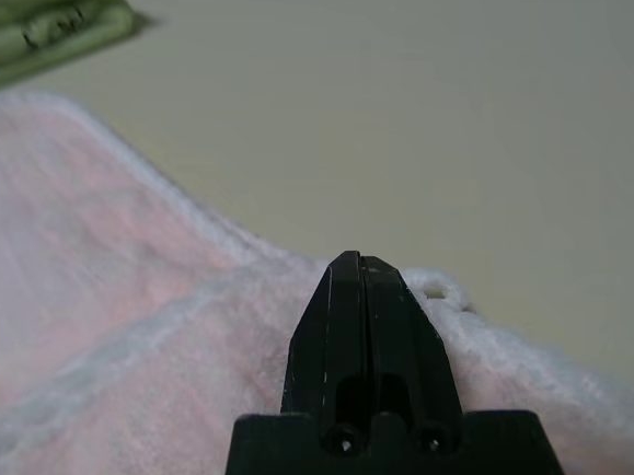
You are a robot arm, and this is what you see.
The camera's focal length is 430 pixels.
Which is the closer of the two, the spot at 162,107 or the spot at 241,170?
the spot at 241,170
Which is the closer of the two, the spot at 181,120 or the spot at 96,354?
the spot at 96,354
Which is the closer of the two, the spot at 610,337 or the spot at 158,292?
the spot at 610,337
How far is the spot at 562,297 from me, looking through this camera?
14 centimeters
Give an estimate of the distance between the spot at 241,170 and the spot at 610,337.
16 centimeters
